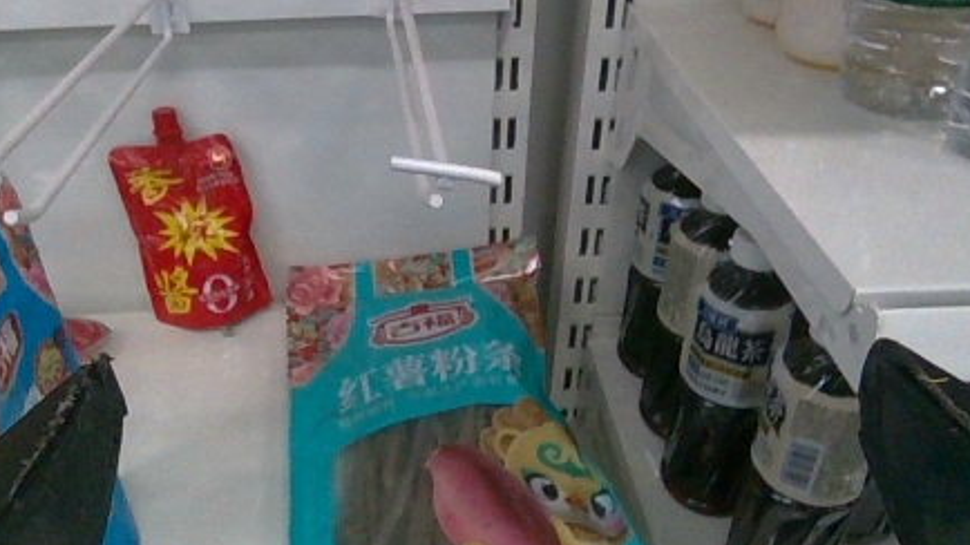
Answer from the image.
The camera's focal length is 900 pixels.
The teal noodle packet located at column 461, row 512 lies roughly 417 millimetres from the fingertips.
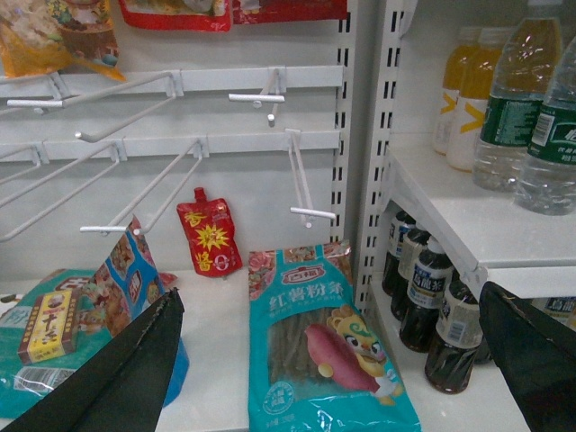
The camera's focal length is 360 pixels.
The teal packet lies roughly 426 millimetres from the fingertips.
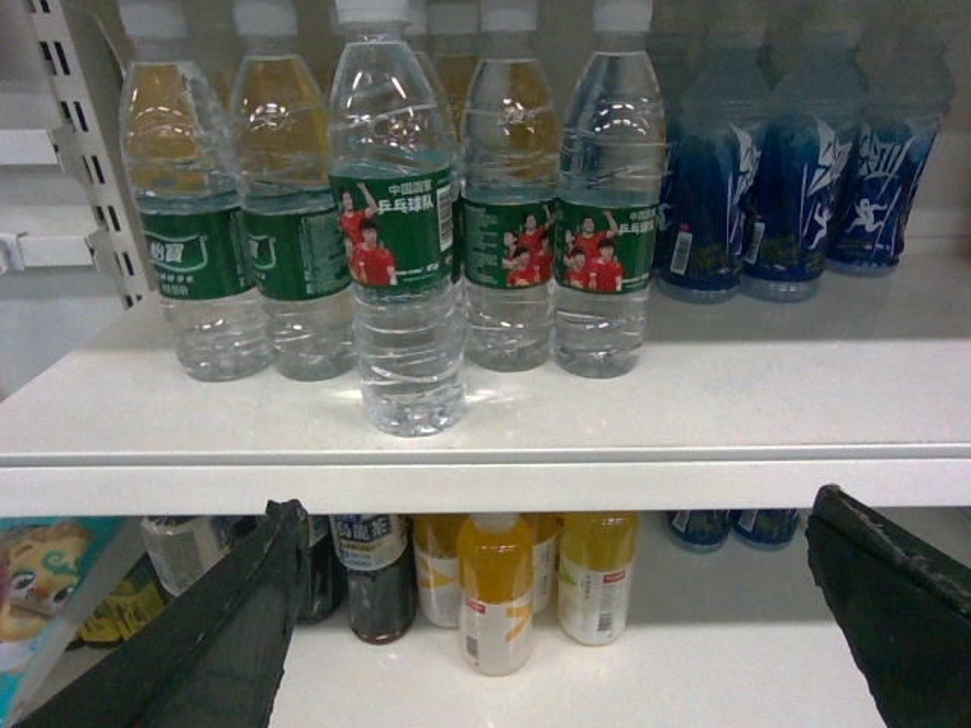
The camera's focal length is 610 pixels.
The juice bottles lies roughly 415 millimetres from the fingertips.
